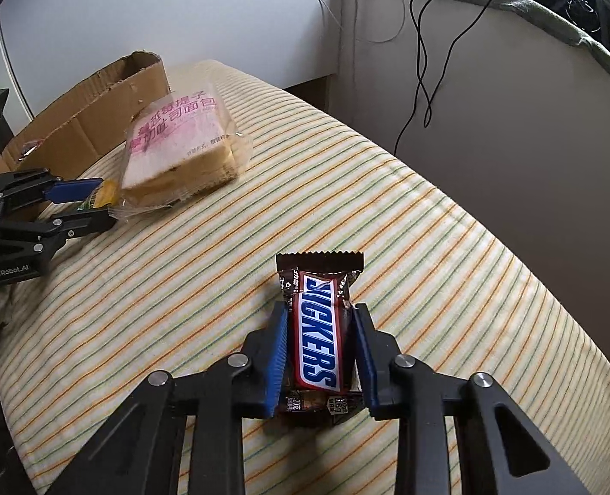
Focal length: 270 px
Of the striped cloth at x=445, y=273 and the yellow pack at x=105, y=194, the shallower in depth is the striped cloth.
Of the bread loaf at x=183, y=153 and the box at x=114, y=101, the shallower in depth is the bread loaf.
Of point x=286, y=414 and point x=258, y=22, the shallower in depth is point x=286, y=414.
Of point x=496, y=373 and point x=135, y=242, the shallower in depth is point x=496, y=373.
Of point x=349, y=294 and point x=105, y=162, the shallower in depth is point x=349, y=294.
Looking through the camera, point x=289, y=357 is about ten centimetres away.
